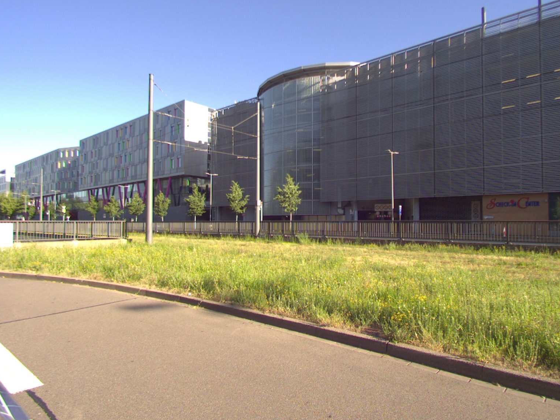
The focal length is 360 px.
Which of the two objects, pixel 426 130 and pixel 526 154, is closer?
pixel 526 154

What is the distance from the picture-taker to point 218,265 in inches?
423

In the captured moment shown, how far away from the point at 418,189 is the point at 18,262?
4196 centimetres

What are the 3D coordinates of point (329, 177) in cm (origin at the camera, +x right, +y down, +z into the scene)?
(734, -470, 5382)

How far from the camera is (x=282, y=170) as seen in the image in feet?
193

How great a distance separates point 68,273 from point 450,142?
42.8 m

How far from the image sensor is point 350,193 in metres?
54.2

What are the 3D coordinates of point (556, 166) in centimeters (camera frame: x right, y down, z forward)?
(2750, -418, 3579)

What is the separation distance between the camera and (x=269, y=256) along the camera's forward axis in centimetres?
1371

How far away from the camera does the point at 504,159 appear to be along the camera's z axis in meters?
38.8

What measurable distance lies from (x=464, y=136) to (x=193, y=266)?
1622 inches

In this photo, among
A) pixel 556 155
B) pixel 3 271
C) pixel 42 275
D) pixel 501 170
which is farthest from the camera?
pixel 501 170

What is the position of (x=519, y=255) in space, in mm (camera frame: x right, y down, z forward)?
(9607, 1790, 14477)

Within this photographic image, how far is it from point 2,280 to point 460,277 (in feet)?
36.3

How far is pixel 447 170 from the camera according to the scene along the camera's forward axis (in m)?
42.7

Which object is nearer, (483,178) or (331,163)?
(483,178)

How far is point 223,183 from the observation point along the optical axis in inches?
2780

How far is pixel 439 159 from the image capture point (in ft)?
142

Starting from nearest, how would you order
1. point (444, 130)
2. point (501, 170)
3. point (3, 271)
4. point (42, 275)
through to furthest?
point (42, 275) < point (3, 271) < point (501, 170) < point (444, 130)

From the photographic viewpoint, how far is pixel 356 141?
50950 mm

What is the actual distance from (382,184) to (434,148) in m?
7.77

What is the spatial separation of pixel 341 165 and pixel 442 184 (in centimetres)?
1645
